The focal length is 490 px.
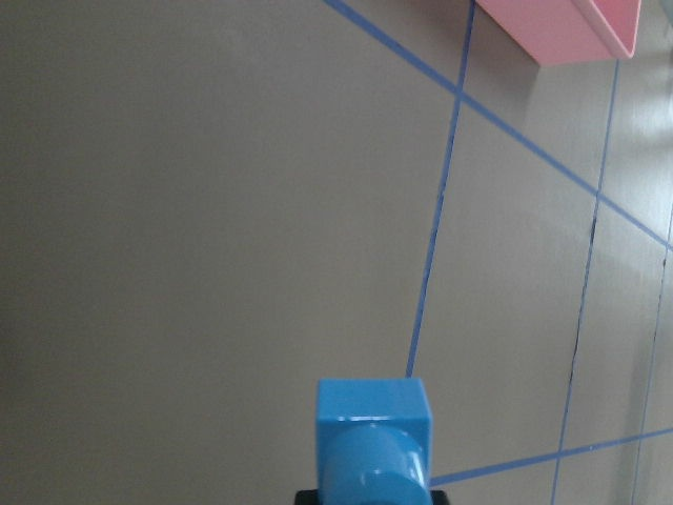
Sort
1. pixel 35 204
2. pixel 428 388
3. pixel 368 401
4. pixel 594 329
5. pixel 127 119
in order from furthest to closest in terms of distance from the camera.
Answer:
pixel 594 329 > pixel 428 388 > pixel 127 119 > pixel 35 204 > pixel 368 401

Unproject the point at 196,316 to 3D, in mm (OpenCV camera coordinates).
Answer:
(-96, 41, 332)

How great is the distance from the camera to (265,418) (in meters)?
0.375

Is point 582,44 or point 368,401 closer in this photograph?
point 368,401

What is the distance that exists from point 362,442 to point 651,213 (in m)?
0.996

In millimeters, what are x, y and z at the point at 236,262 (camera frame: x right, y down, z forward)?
(-72, 5, 350)

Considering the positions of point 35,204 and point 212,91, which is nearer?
point 35,204

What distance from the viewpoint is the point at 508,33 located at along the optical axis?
0.545m

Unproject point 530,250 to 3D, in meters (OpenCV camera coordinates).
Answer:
(0.247, -0.006, 0.624)

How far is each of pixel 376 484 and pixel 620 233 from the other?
85.6 centimetres

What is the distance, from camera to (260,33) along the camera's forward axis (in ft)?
1.152

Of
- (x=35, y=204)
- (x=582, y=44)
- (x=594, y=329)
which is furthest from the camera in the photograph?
(x=594, y=329)

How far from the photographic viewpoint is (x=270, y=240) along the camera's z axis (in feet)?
1.210

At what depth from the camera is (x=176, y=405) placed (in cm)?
32.7

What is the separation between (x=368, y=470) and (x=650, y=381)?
3.541 feet

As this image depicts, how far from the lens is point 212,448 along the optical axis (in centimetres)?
34.7

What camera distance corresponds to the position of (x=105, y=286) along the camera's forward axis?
0.959 ft

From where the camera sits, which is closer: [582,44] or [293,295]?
[293,295]

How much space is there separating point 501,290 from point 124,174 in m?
0.438

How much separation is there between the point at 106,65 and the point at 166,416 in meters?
0.221

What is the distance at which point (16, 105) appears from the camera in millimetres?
259

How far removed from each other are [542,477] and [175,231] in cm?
62.3

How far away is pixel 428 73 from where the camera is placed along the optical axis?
0.476 m
